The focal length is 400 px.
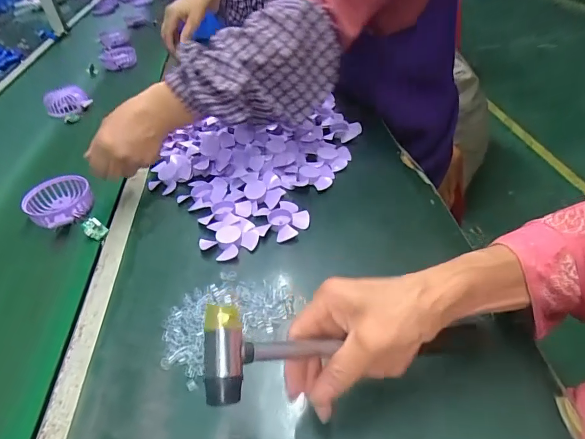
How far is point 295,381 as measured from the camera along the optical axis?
0.297 metres

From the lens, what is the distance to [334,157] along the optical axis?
1.978ft

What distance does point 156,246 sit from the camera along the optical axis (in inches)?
19.64

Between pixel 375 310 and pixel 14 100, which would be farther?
pixel 14 100

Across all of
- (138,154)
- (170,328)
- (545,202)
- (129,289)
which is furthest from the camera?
(545,202)

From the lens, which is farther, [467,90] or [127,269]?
[467,90]

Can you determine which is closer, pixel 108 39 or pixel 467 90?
pixel 108 39

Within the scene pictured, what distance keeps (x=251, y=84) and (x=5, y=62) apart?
3.229 ft

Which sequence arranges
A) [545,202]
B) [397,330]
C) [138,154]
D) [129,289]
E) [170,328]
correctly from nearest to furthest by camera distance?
[397,330] → [170,328] → [129,289] → [138,154] → [545,202]

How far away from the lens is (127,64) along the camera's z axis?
3.397 feet

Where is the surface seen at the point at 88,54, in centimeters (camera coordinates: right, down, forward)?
(-65.0, -52.8, 127.3)

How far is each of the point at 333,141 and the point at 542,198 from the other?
3.696 ft

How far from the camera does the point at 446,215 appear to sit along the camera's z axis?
496mm

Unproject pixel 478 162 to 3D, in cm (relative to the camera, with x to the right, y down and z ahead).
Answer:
(73.4, -22.7, 157.9)

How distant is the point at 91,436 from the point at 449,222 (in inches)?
16.81

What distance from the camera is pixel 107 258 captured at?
49.3 centimetres

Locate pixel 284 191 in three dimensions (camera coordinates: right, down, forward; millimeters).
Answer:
(-11, -38, 545)

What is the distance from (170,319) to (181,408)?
0.306 ft

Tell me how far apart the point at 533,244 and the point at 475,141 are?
134.9 centimetres

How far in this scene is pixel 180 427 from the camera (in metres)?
0.330

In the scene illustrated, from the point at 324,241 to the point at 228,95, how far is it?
213mm

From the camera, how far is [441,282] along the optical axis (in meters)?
0.284

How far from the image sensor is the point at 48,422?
34.6 cm
